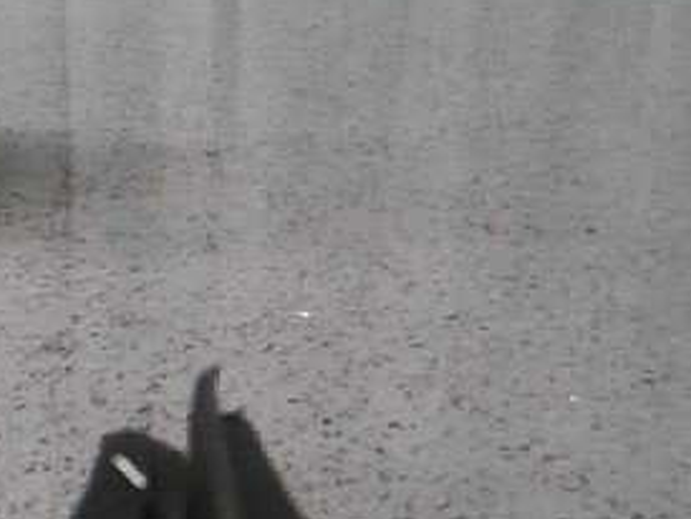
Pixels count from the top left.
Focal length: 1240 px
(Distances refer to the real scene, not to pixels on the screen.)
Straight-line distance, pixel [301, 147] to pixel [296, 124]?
about 2.2 cm
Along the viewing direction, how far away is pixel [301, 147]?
about 43.6 cm
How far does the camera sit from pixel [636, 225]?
about 39.3 cm
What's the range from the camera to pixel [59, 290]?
about 33.3 cm
